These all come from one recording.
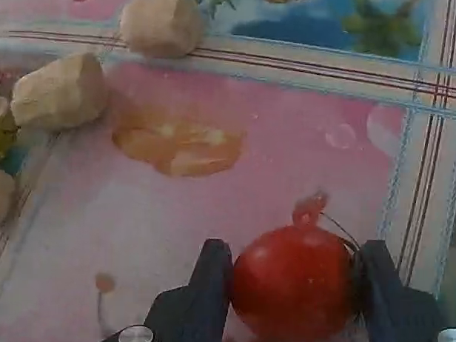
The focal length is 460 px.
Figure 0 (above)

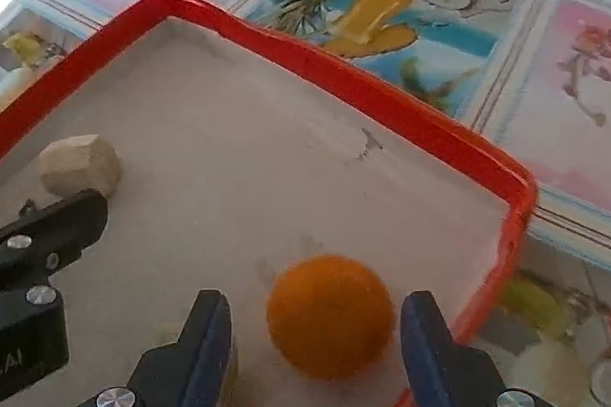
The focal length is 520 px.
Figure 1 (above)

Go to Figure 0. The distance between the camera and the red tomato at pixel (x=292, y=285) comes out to 10 centimetres.
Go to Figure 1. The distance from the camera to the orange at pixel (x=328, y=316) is 14 centimetres.
